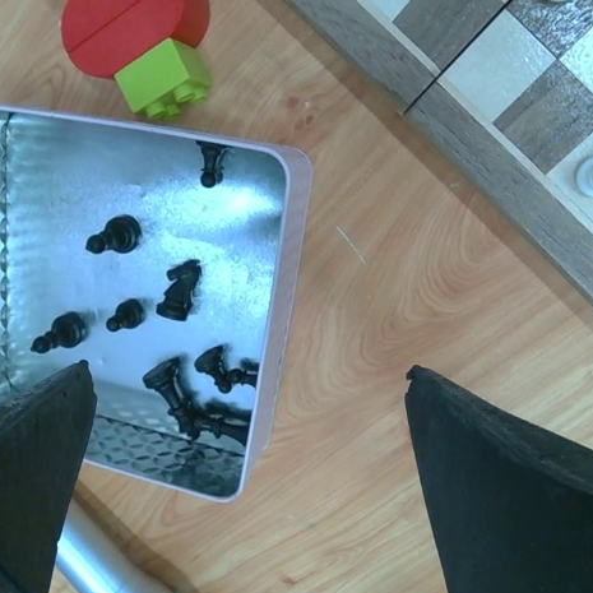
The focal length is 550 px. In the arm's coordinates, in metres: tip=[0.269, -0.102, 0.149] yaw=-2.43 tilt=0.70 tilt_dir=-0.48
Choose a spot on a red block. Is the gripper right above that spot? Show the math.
Red block: pixel (111, 28)
Where the gripper would land: (332, 281)
Error right in the image ≈ -0.097 m
Error up in the image ≈ 0.113 m
Image right, in the arm's axes = (cos(yaw), sin(yaw)) = (cos(-2.43), sin(-2.43)) = (-0.757, -0.653)
Image up, in the arm's axes = (-sin(yaw), cos(yaw)) = (0.653, -0.757)
Move = error right × image right + error up × image up = -0.097 × (-0.757, -0.653) + 0.113 × (0.653, -0.757) = (0.147, -0.022) m
New position = tip + move = (0.269, -0.102) + (0.147, -0.022) = (0.416, -0.124) m
Distance to move = √(0.147² + (-0.022)²) = 0.149 m
Lined up (within 0.02 m)? 0.149 ≥ 0.02, so no
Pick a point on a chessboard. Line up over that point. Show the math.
Chessboard: pixel (536, 101)
Where the gripper would land: (332, 281)
Error right in the image ≈ 0.080 m
Error up in the image ≈ 0.082 m
Image right, in the arm's axes = (cos(yaw), sin(yaw)) = (cos(-2.43), sin(-2.43)) = (-0.757, -0.653)
Image up, in the arm's axes = (-sin(yaw), cos(yaw)) = (0.653, -0.757)
Move = error right × image right + error up × image up = 0.080 × (-0.757, -0.653) + 0.082 × (0.653, -0.757) = (-0.007, -0.114) m
New position = tip + move = (0.269, -0.102) + (-0.007, -0.114) = (0.262, -0.216) m
Distance to move = √((-0.007)² + (-0.114)²) = 0.114 m
Lined up before moving (within 0.02 m)? 0.114 ≥ 0.02, so no
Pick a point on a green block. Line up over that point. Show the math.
Green block: pixel (163, 82)
Where the gripper would land: (332, 281)
Error right in the image ≈ -0.074 m
Error up in the image ≈ 0.090 m
Image right, in the arm's axes = (cos(yaw), sin(yaw)) = (cos(-2.43), sin(-2.43)) = (-0.757, -0.653)
Image up, in the arm's axes = (-sin(yaw), cos(yaw)) = (0.653, -0.757)
Move = error right × image right + error up × image up = -0.074 × (-0.757, -0.653) + 0.090 × (0.653, -0.757) = (0.115, -0.020) m
New position = tip + move = (0.269, -0.102) + (0.115, -0.020) = (0.384, -0.122) m
Distance to move = √(0.115² + (-0.020)²) = 0.117 m
Lined up before moving (within 0.02 m)? 0.117 ≥ 0.02, so no
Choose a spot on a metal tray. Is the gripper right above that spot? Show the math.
Metal tray: pixel (47, 171)
Where the gripper would land: (332, 281)
Error right in the image ≈ -0.157 m
Error up in the image ≈ 0.051 m
Image right, in the arm's axes = (cos(yaw), sin(yaw)) = (cos(-2.43), sin(-2.43)) = (-0.757, -0.653)
Image up, in the arm's axes = (-sin(yaw), cos(yaw)) = (0.653, -0.757)
Move = error right × image right + error up × image up = -0.157 × (-0.757, -0.653) + 0.051 × (0.653, -0.757) = (0.152, 0.064) m
New position = tip + move = (0.269, -0.102) + (0.152, 0.064) = (0.421, -0.038) m
Distance to move = √(0.152² + 0.064²) = 0.165 m
Lined up (within 0.02 m)? 0.165 ≥ 0.02, so no
